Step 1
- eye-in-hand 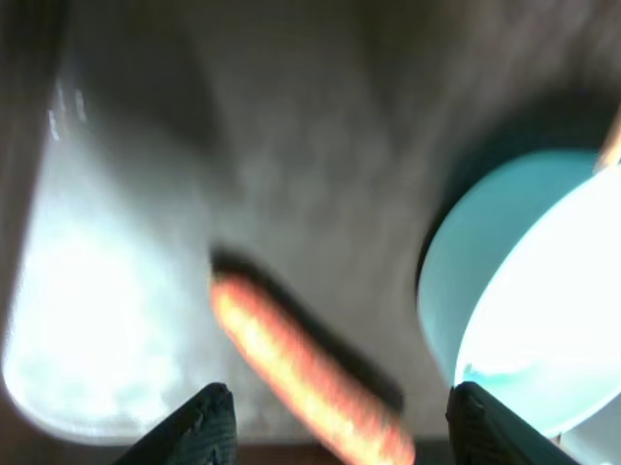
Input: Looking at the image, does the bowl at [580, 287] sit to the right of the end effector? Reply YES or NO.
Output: YES.
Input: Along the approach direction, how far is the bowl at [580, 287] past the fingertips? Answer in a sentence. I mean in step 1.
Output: In the gripper's forward direction, the gap from the tips to the bowl at [580, 287] measures 107 mm.
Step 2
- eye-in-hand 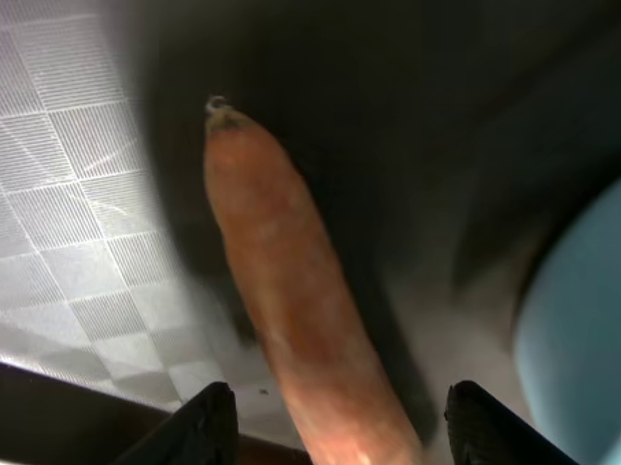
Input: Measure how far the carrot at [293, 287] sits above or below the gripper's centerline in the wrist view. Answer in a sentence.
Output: The TCP, moving up or down in the tool frame to center on the carrot at [293, 287], needs to go 30 mm up.
